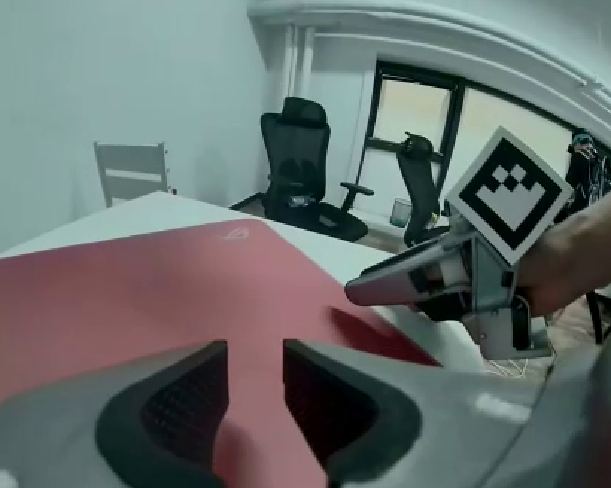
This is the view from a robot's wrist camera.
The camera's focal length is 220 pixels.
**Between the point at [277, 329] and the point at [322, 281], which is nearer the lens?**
Pretty sure it's the point at [277, 329].

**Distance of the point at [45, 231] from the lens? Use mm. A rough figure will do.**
That's 564 mm.

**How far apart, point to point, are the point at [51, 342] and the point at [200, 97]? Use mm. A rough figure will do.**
I get 1637 mm.

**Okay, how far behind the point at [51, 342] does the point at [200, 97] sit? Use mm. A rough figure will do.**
1127 mm farther.

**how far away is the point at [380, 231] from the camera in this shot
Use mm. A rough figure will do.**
Depth: 2501 mm.

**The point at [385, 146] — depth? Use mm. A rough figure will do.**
Maybe 2292 mm.

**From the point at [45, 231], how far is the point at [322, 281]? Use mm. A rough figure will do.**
Approximately 1147 mm.

